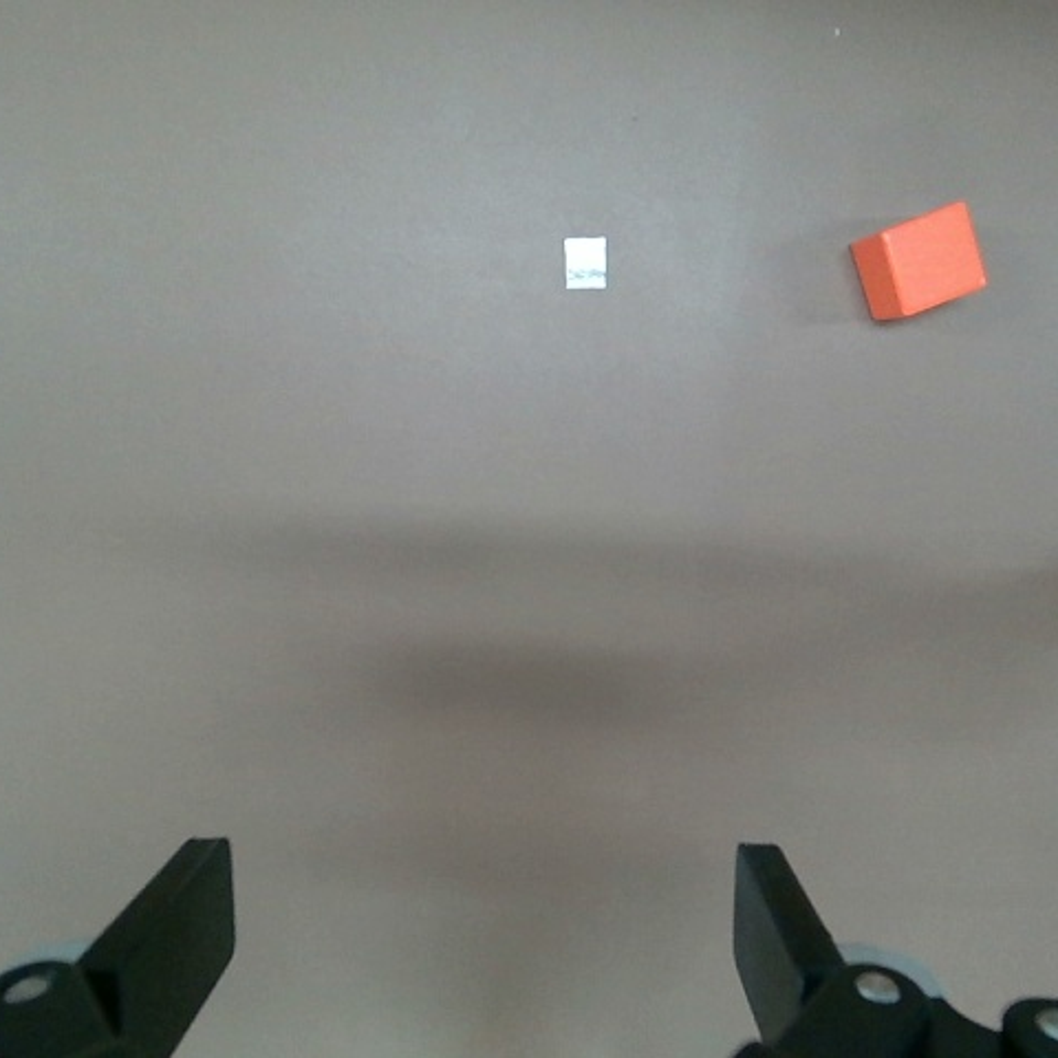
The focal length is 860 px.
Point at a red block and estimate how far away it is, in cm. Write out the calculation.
Position in the image: (922, 263)
Edges: (904, 220), (936, 305)
Apparent span = sqrt((936 - 904)^2 + (305 - 220)^2) = 91 px
Actual span: about 5.1 cm
Distance = focal length * actual span / apparent span = 860 * 5.1 / 91 = 48.2 cm
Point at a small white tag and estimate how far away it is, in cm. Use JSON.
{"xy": [585, 254], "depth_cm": 52.0}
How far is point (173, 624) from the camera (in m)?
0.565
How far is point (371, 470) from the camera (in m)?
0.546
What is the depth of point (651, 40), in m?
0.496
